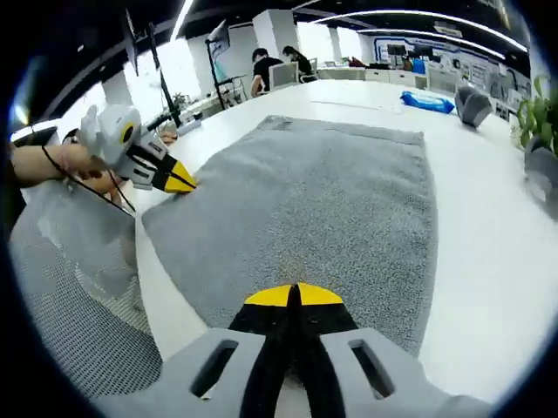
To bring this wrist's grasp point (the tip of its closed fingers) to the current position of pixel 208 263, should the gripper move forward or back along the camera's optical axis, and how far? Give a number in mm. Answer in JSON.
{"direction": "forward", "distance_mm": 29}

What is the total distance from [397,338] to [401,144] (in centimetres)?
25.9

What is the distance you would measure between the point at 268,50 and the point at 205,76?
1608mm

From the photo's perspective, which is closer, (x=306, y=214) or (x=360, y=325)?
(x=360, y=325)

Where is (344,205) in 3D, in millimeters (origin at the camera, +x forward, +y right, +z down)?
(172, 54, 1)

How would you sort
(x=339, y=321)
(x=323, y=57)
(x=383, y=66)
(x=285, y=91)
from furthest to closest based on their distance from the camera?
1. (x=323, y=57)
2. (x=383, y=66)
3. (x=285, y=91)
4. (x=339, y=321)

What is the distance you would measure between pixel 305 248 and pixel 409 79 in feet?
8.932

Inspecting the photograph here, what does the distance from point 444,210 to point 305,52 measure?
5.682m

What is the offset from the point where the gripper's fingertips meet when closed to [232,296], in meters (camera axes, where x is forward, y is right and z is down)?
(0.001, -0.056, 0.018)

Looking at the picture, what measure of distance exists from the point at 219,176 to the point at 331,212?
0.614ft

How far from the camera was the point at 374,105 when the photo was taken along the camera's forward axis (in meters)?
0.409

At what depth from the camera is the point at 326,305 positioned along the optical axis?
8.3cm

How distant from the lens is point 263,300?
8.5 centimetres

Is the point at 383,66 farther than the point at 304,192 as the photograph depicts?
Yes

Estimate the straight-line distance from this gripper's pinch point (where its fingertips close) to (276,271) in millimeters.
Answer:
23

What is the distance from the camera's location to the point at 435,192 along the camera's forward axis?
15.5cm

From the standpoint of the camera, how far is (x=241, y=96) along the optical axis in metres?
2.107

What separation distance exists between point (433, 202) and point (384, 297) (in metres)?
0.115

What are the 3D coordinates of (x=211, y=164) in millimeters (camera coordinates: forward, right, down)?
(315, -143, -74)

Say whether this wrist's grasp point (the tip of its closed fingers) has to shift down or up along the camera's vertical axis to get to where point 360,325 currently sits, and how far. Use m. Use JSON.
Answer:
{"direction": "down", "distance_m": 0.022}

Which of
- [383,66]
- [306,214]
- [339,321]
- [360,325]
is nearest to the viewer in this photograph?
[339,321]

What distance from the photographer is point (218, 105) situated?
203.4 cm

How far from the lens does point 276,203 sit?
19.5cm

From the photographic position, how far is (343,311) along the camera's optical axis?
74 millimetres

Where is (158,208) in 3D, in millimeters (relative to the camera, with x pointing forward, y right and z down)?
(253, -218, 8)

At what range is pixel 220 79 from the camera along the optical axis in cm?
151.7

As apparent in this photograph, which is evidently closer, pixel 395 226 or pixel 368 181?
pixel 395 226
